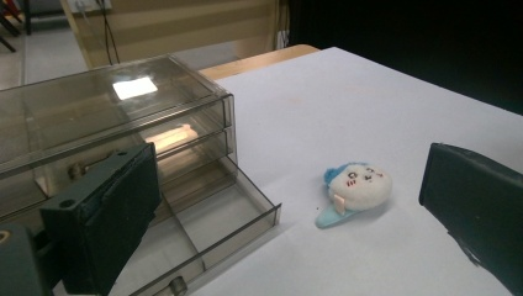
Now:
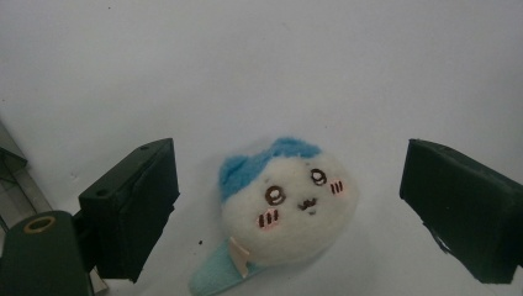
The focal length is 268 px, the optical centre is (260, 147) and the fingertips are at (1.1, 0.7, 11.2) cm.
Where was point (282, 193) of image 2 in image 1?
[355, 174]
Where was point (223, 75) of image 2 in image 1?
[314, 146]
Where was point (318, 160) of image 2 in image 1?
[369, 166]
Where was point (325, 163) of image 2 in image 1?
[372, 166]
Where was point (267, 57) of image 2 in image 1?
[334, 139]
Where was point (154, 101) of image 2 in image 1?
[285, 156]
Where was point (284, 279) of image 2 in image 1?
[362, 225]
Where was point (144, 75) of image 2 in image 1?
[278, 147]
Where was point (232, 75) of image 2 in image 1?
[318, 146]
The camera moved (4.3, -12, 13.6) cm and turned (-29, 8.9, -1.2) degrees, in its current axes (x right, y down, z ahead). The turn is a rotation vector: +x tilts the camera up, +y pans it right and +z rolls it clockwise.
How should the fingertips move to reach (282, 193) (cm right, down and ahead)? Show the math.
Match in image 1: (355, 174)
Lens distortion: small
With the camera's turn undone = (355, 174) rotated by (29, -8.9, 1.2) degrees = (316, 35)
Disparity in y = 35 - 193 = -158 px
Pixels from centre = 35 - 147 = -112 px
Depth = (focal length * move down - pixels from centre * move ahead) / disparity = (268 * (-12) - (-112) * 13.6) / (-158) = (-3216 - (-1523.2)) / (-158) = -1692.8 / (-158) = 10.7 cm
Right of the camera = (x - centre x) * depth / focal length = (282 - 260) * 10.7 / 268 = 0.9 cm
Down from the camera = (y - centre y) * depth / focal length = (193 - 147) * 10.7 / 268 = 1.8 cm
From the fingertips = (right, down, depth) - fingertips = (0.9, 1.8, 10.7) - (1.1, 0.7, 11.2) = (-0.2, 1.1, -0.5) cm
Between the fingers? yes
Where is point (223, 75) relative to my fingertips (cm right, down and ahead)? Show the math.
Match in image 1: (314, 146)
Lens distortion: small
With the camera's turn undone = (314, 146) rotated by (29, -8.9, 1.2) degrees = (277, -1)
Disparity in y = -1 - 75 = -76 px
Pixels from centre = -1 - 147 = -148 px
Depth = (focal length * move down - pixels from centre * move ahead) / disparity = (268 * (-12) - (-148) * 13.6) / (-76) = (-3216 - (-2012.8)) / (-76) = -1203.2 / (-76) = 15.8 cm
Right of the camera = (x - centre x) * depth / focal length = (223 - 260) * 15.8 / 268 = -2.2 cm
Down from the camera = (y - centre y) * depth / focal length = (75 - 147) * 15.8 / 268 = -4.2 cm
From the fingertips = (right, down, depth) - fingertips = (-2.2, -4.2, 15.8) - (1.1, 0.7, 11.2) = (-3.3, -4.9, 4.6) cm
Between the fingers? no
